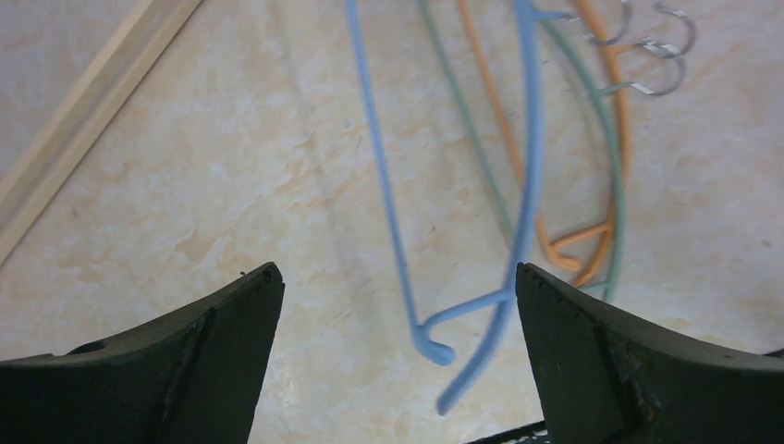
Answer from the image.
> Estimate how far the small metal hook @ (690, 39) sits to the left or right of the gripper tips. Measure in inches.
right 10.6
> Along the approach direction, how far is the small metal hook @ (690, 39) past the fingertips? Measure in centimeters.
28.5
